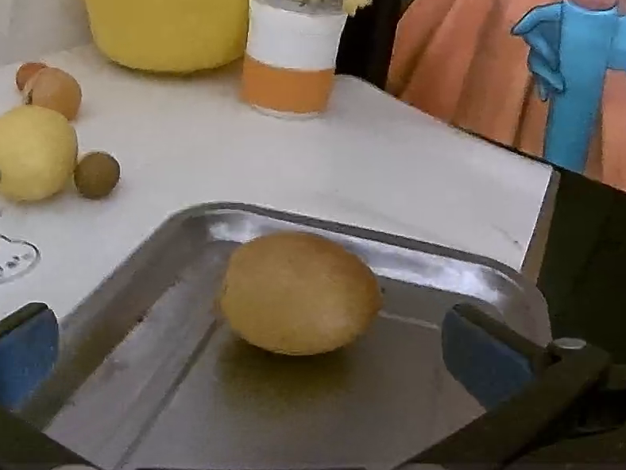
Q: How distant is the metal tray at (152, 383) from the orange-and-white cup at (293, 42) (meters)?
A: approximately 0.315 m
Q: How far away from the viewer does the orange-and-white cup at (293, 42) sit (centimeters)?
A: approximately 46.8 cm
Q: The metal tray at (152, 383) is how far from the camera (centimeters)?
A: approximately 22.6 cm
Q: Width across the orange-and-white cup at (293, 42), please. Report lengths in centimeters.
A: approximately 7.4 cm
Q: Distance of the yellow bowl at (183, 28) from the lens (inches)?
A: approximately 19.5 in
